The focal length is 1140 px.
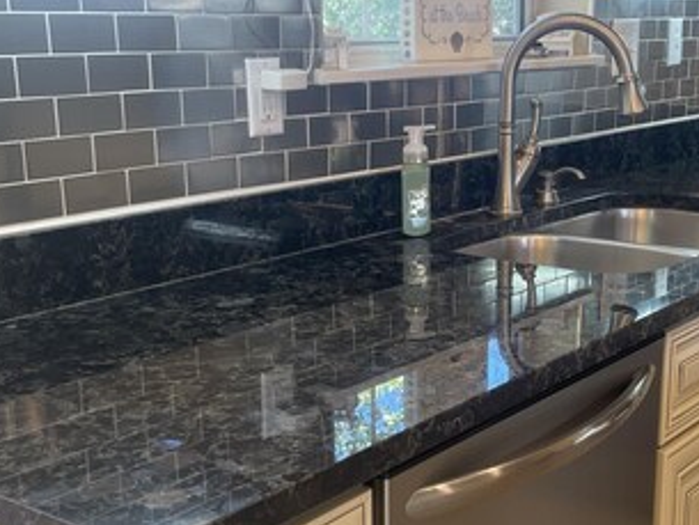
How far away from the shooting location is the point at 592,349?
137cm

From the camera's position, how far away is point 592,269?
85.9 inches

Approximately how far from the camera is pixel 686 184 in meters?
2.56

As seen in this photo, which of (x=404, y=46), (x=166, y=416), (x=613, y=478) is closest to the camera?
(x=166, y=416)

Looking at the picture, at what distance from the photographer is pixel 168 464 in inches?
40.3

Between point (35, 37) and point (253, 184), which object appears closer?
point (35, 37)

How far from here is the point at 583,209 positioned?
2.29 m

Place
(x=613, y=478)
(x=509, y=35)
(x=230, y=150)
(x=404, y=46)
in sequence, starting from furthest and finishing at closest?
(x=509, y=35)
(x=404, y=46)
(x=230, y=150)
(x=613, y=478)

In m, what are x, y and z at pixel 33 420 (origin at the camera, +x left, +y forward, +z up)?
(0.31, 1.15, -0.16)

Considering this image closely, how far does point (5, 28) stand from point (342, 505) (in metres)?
0.77

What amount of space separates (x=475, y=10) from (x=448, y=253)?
548 millimetres

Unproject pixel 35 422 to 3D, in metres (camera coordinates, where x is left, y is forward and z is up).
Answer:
(0.30, 1.14, -0.16)

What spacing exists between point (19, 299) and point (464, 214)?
970 mm

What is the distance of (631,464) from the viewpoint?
1509 millimetres

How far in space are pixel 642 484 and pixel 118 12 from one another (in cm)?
96

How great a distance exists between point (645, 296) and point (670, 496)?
0.31 meters

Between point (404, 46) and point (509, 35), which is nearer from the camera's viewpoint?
point (404, 46)

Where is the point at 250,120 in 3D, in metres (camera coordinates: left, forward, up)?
(0.15, 1.78, 0.21)

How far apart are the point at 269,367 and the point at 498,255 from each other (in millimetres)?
844

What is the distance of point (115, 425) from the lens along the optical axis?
113cm

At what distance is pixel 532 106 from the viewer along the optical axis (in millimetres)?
2311

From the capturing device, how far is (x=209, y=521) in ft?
2.96

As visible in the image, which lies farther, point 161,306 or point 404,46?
point 404,46
